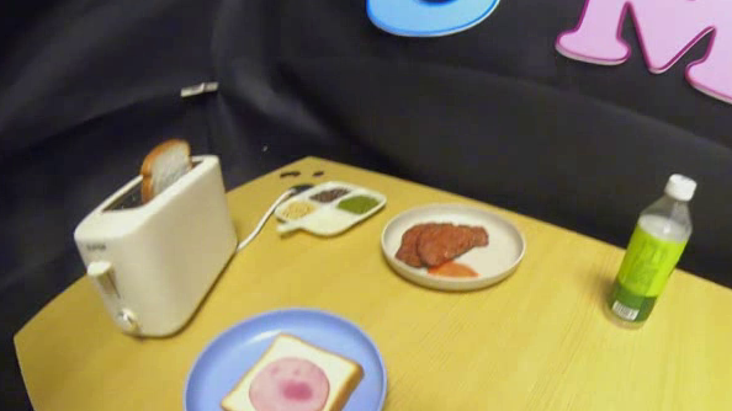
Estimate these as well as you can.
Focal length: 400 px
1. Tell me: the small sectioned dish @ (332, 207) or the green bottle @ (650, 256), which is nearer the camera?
The green bottle is in front.
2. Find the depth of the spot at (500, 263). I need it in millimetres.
511 mm, roughly.
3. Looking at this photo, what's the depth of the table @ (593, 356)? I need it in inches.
13.5 in from the camera.
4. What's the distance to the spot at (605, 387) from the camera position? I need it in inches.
I'd estimate 11.8 in.
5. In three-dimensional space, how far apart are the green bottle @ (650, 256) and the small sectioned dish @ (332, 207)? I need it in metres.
About 0.495 m.
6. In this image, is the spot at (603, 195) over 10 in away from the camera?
Yep.
